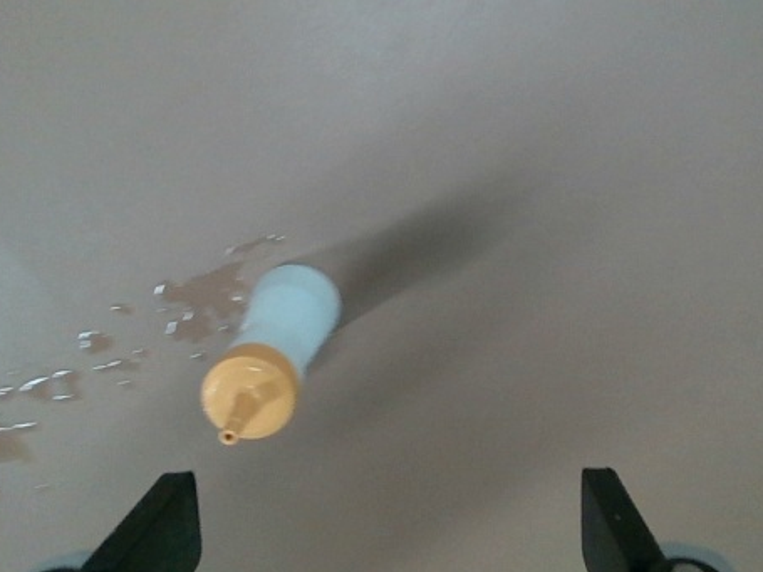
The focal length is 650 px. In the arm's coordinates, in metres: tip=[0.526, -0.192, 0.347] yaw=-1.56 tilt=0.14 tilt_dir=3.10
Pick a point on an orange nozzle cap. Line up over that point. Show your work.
Orange nozzle cap: pixel (267, 354)
Spot straight below the gripper: (419, 204)
Offset right in the image ≈ -0.088 m
Offset up in the image ≈ -0.060 m
Image right, in the arm's axes = (cos(yaw), sin(yaw)) = (cos(-1.56), sin(-1.56)) = (0.011, -1.000)
Image up, in the arm's axes = (-sin(yaw), cos(yaw)) = (1.000, 0.011)
Move = offset right · image right + offset up · image up = -0.088 · (0.011, -1.000) + (-0.060) · (1.000, 0.011) = (-0.061, 0.087) m
New position = tip + move = (0.526, -0.192) + (-0.061, 0.087) = (0.465, -0.105) m
Length of the move = √((-0.061)² + 0.087²) = 0.106 m
Already lined up (within 0.02 m)? 0.106 ≥ 0.02, so no
